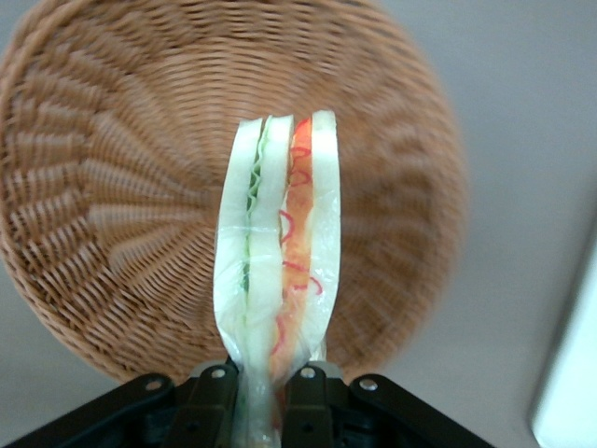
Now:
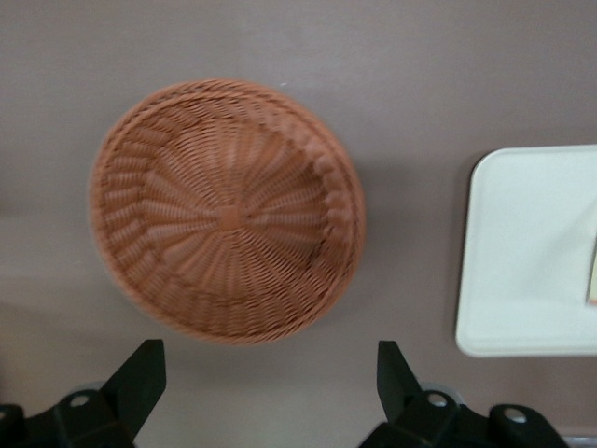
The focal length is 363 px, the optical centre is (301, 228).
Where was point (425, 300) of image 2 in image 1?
[497, 370]
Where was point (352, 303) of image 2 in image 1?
[389, 362]
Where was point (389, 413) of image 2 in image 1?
on the gripper
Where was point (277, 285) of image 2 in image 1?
hidden
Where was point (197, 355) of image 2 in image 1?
hidden
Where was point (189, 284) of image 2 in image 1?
[146, 303]
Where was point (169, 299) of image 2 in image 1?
[108, 325]
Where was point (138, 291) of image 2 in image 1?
[55, 308]
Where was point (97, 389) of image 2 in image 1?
on the gripper
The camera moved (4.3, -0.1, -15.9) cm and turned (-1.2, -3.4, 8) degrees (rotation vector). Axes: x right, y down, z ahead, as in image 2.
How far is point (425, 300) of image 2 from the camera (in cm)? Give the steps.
In image 1: (497, 370)
Lens distortion: small
Corrected for the turn = (497, 370) rotated by (1.2, 3.4, -8) degrees = (542, 335)
Disparity in x = 542 - 425 = 117 px
Pixels from centre = 542 - 301 = 241 px
Depth = (focal length * move right - pixels from centre * move ahead) / disparity = (363 * 4.3 - 241 * (-15.9)) / 117 = (1560.9 - (-3831.9)) / 117 = 5392.8 / 117 = 46.1 cm
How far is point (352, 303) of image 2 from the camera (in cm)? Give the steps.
In image 1: (389, 362)
Lens distortion: small
Corrected for the turn = (389, 362) rotated by (1.2, 3.4, -8) degrees = (429, 341)
Disparity in x = 429 - 352 = 77 px
Pixels from centre = 429 - 301 = 128 px
Depth = (focal length * move right - pixels from centre * move ahead) / disparity = (363 * 4.3 - 128 * (-15.9)) / 77 = (1560.9 - (-2035.2)) / 77 = 3596.1 / 77 = 46.7 cm
